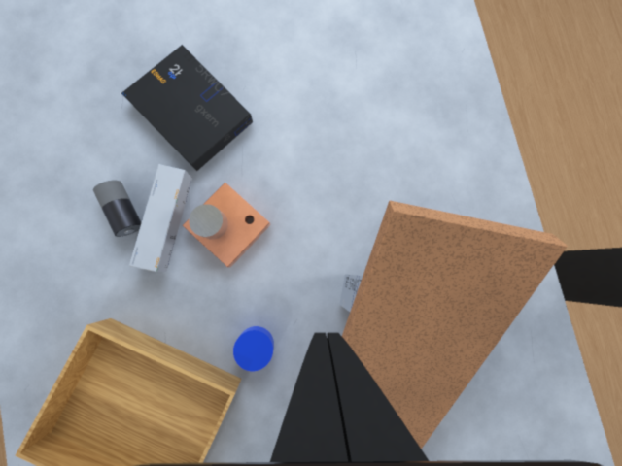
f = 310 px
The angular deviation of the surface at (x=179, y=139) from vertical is 90°.
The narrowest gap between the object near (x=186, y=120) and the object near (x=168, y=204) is 0.008 m.
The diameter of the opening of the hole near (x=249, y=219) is 0.010 m.
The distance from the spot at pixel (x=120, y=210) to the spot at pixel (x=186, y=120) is 0.109 m.
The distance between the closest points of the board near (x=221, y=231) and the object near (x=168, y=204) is 0.008 m.
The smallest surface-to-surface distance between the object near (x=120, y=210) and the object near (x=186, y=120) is 0.061 m.
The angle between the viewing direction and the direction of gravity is 8°.
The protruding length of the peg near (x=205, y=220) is 0.025 m.
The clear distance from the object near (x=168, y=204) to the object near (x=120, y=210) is 0.005 m.
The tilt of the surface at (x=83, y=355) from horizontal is 90°.
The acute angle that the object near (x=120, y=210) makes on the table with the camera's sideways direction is 62°.
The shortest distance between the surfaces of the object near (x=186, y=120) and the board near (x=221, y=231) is 0.034 m.
